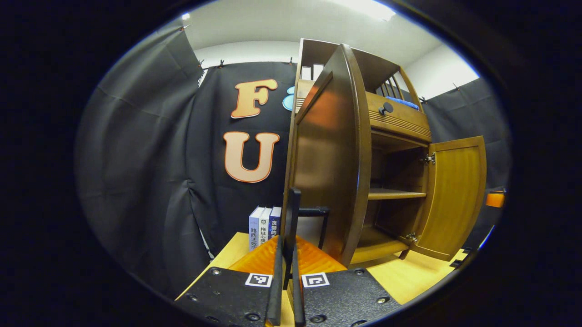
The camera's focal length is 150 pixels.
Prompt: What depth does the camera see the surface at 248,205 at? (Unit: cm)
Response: 83

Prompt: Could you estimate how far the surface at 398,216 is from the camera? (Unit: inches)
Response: 21

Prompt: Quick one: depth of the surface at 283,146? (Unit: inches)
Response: 32

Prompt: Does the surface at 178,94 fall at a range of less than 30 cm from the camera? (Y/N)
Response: N.

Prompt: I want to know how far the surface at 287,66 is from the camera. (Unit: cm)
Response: 84

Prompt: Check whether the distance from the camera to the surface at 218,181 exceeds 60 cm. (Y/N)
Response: Y.

